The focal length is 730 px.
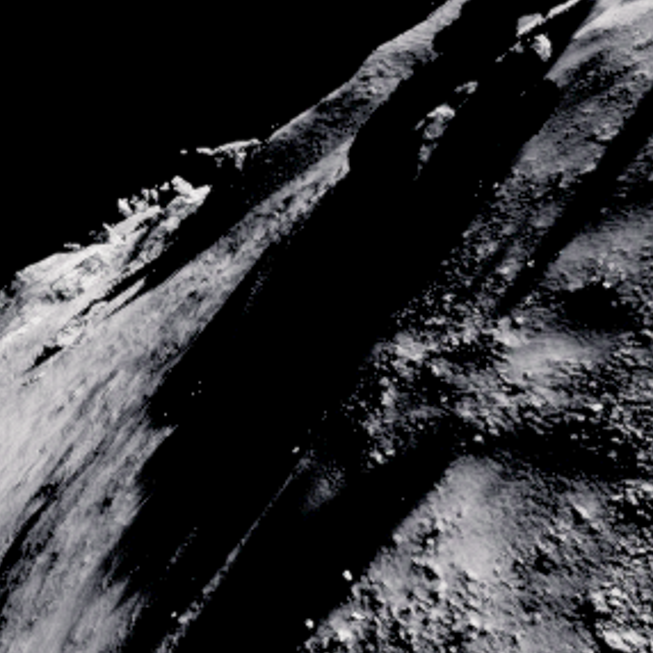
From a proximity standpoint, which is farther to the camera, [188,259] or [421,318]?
[188,259]

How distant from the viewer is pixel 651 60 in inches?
244

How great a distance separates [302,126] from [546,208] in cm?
3462

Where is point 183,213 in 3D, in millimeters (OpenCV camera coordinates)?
(-10571, -8316, 54810)

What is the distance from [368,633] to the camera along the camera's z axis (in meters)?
3.71

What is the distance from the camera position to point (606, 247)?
16.2ft

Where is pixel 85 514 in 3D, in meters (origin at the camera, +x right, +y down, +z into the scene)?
(-3.45, 2.72, 10.52)

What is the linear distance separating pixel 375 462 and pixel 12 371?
44290 millimetres

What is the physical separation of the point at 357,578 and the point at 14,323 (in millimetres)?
56699

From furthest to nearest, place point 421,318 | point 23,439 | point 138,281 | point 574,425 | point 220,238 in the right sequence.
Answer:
point 138,281 > point 220,238 > point 23,439 > point 421,318 > point 574,425

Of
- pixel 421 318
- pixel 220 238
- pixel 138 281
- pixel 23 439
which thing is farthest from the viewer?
pixel 138 281

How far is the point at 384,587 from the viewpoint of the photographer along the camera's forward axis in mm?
3896

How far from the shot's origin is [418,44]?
118 feet

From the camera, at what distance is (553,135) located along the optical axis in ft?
21.5

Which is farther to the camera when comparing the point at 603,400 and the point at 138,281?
the point at 138,281

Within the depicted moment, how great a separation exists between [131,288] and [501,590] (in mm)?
44159

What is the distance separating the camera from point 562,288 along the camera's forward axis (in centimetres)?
499

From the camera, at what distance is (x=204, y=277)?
1337 inches

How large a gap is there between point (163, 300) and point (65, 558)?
27736 mm

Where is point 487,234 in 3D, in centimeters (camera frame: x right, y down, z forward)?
(138, -78, 622)

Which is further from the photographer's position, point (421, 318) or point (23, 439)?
point (23, 439)

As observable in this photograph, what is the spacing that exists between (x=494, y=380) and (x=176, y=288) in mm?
33270

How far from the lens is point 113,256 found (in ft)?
189
